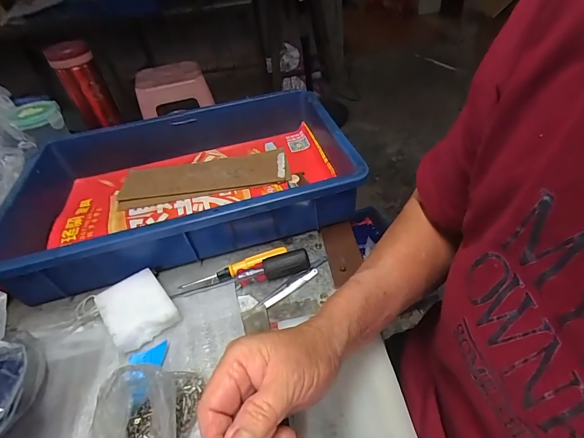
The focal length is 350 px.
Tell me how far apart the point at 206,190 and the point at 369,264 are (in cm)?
30.7

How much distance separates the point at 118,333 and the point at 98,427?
10.1cm

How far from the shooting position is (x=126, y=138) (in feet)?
1.917

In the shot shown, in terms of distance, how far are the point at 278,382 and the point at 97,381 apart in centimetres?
21.7

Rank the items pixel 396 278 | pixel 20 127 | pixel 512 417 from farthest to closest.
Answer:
1. pixel 20 127
2. pixel 396 278
3. pixel 512 417

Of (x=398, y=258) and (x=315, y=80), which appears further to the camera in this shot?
(x=315, y=80)

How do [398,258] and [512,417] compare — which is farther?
[398,258]

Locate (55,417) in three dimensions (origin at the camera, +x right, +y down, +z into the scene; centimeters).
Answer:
(-19.9, 16.8, 30.7)

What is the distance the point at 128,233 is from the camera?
0.366 meters

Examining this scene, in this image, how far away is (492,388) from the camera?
0.643 feet

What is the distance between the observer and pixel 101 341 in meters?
0.365

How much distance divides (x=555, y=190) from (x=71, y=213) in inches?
22.87

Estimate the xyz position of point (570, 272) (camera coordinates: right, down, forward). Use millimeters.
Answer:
(129, 25, 153)

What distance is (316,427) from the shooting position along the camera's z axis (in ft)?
0.865

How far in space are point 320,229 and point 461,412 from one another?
238 mm

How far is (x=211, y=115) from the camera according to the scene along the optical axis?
588 mm

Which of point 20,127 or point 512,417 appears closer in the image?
point 512,417

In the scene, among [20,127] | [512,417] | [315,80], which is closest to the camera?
[512,417]

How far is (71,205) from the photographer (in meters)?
0.546

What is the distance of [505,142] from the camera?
17.9 centimetres

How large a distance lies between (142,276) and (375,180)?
143.3cm

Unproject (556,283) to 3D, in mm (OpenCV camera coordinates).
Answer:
(128, 31, 160)

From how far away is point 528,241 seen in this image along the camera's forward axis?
0.172 m
